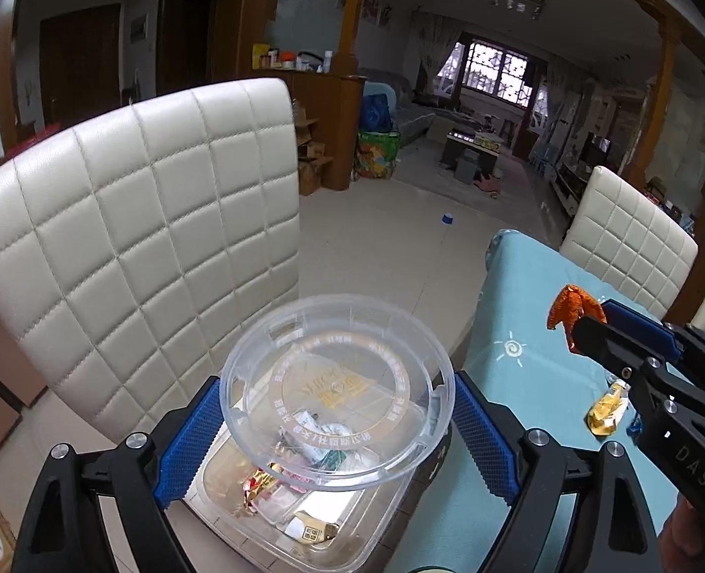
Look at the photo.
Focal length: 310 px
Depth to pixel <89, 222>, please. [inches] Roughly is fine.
7 inches
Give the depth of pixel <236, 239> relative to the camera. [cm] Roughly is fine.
35 centimeters
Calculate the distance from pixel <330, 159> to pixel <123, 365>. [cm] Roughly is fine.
203 centimeters
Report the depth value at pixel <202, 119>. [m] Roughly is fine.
0.24 meters
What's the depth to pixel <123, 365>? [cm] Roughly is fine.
24 centimeters
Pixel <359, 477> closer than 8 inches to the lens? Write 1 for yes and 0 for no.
1
